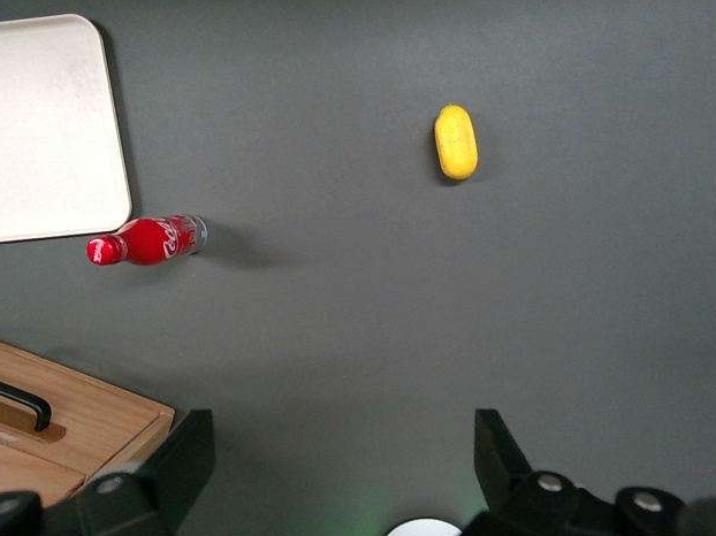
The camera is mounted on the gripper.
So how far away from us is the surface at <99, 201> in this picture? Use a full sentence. The surface at <99, 201> has a depth from the camera of 23.1 in.
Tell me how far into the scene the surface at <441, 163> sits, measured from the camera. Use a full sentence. The estimated depth of the surface at <441, 163> from the camera is 21.0 in.
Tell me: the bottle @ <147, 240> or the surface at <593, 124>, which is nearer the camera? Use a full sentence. Of the bottle @ <147, 240> and the surface at <593, 124>, the shallower in depth is the bottle @ <147, 240>.
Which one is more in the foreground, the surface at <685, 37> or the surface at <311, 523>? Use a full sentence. Out of the surface at <685, 37> and the surface at <311, 523>, closest to the camera is the surface at <685, 37>.
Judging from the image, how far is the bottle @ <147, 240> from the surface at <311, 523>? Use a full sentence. Between the bottle @ <147, 240> and the surface at <311, 523>, the distance is 18.5 in.
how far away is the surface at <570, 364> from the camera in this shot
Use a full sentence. The depth of the surface at <570, 364> is 23.5 in.
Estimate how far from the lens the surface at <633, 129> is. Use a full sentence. The surface at <633, 129> sits 21.5 in from the camera.
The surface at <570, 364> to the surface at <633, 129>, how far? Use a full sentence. The Euclidean distance from the surface at <570, 364> to the surface at <633, 129> measures 12.4 in.
